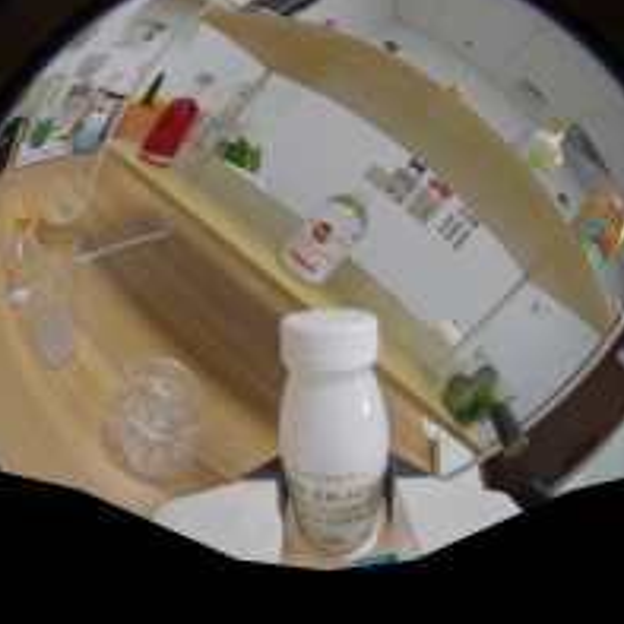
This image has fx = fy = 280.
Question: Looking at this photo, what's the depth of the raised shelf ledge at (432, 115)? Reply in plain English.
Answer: The depth is 14.5cm.

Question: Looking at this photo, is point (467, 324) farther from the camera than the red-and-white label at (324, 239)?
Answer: Yes

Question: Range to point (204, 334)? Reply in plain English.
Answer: 32.5cm from the camera.

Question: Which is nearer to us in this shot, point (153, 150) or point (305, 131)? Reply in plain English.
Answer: Point (153, 150) is nearer the lens.

